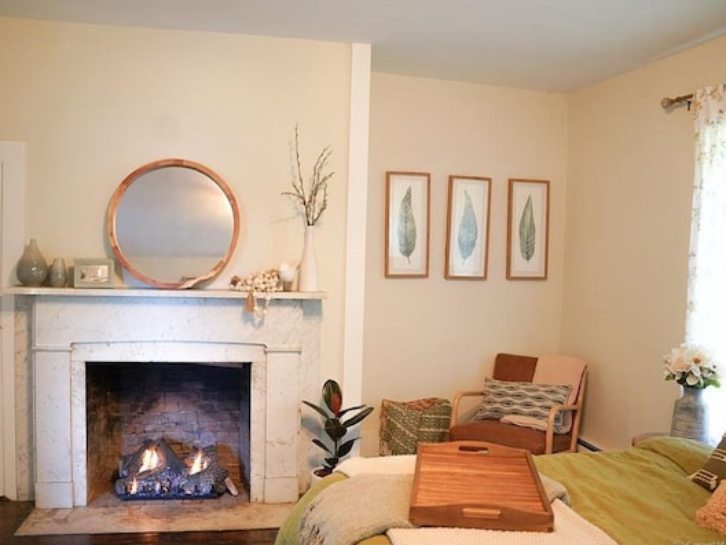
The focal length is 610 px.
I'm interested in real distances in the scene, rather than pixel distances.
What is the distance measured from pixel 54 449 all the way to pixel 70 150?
1663mm

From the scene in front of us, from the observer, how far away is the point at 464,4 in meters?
3.01

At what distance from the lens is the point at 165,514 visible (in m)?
3.34

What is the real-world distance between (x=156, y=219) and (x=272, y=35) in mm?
1258

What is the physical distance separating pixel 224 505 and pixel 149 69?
2.51 m

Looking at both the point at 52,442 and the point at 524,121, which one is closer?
the point at 52,442

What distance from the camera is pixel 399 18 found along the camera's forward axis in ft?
10.6

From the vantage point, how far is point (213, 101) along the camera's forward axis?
354 centimetres

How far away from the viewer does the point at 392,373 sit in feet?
14.7

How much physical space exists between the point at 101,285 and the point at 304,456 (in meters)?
1.54

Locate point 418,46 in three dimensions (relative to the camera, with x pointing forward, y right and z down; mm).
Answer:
(3672, 334, -1357)

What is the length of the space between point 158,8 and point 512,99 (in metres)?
2.59

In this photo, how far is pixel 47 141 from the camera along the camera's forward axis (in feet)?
11.2

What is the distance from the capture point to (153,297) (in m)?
3.43

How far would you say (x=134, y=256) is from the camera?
3.44 meters

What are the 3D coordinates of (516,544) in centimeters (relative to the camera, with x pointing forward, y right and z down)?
(159, 40, 70)

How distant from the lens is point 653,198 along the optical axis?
3777 mm

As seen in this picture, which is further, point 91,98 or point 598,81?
point 598,81

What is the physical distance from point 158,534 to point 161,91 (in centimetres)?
240

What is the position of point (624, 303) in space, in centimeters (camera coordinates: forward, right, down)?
(404, 172, 20)
